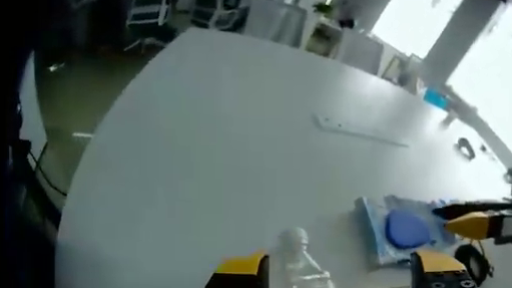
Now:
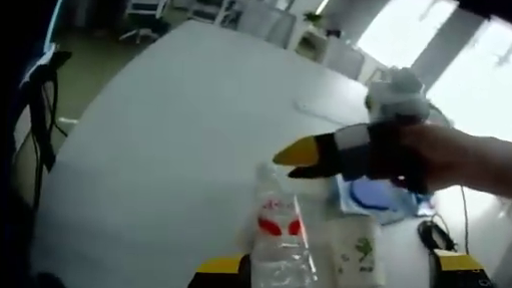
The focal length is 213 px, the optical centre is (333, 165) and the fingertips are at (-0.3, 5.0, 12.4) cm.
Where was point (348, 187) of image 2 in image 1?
[383, 227]
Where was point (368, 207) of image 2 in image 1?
[405, 248]
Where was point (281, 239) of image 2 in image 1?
out of view
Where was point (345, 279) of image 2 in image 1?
out of view
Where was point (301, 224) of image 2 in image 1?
out of view
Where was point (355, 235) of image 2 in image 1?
out of view
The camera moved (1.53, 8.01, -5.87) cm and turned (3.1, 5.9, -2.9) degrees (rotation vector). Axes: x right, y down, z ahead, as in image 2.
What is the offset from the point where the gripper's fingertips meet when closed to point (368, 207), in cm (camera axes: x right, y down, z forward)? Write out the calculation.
In image 1: (405, 248)
Lens distortion: too large to triangulate
Estimated depth ~ 37.3 cm
Right of the camera = (x - centre x) * depth / focal length = (368 - 333) * 37.3 / 213 = 6.1 cm
Down from the camera = (y - centre y) * depth / focal length = (207 - 165) * 37.3 / 213 = 7.4 cm
From the fingertips = (right, down, depth) - fingertips = (6.1, 7.4, 37.3) - (-0.3, 5.0, 12.4) = (6.4, 2.4, 24.9) cm
Would the fingertips close on that exact spot? no
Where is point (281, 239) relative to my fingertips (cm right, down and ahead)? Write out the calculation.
In image 1: out of view, so can't triangulate
Estimated depth ~ 18.4 cm
Right of the camera ~ -4.9 cm
Down from the camera ~ 6.8 cm
From the fingertips = (right, down, depth) - fingertips = (-4.9, 6.8, 18.4) - (-0.3, 5.0, 12.4) = (-4.6, 1.8, 6.0) cm
Would the fingertips close on that exact spot? no
